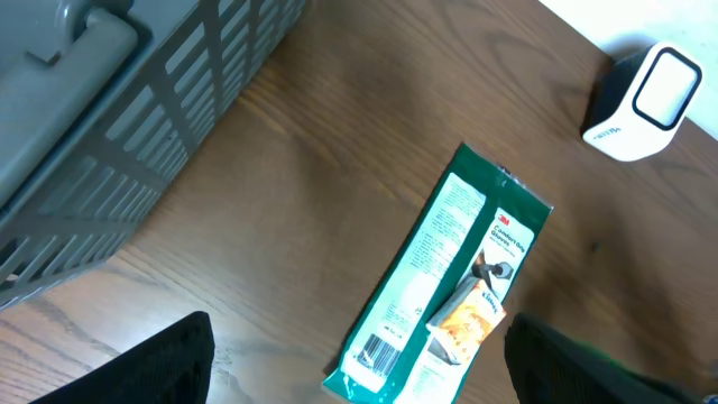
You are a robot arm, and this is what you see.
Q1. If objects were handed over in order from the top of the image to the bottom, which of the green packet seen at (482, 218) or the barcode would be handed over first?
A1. The green packet

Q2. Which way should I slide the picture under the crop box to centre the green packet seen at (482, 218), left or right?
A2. Left

